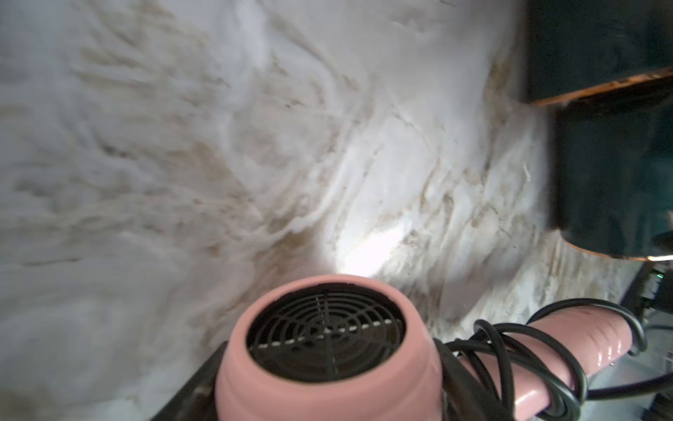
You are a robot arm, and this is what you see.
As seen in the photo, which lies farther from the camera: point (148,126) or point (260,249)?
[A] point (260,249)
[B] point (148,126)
A
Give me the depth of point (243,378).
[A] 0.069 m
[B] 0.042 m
A
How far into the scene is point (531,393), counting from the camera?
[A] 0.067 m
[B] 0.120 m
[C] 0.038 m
B
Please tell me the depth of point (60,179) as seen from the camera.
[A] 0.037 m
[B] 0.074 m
B
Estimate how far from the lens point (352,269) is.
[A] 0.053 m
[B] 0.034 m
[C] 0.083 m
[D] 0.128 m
D
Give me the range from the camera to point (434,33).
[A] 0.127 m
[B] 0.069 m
A
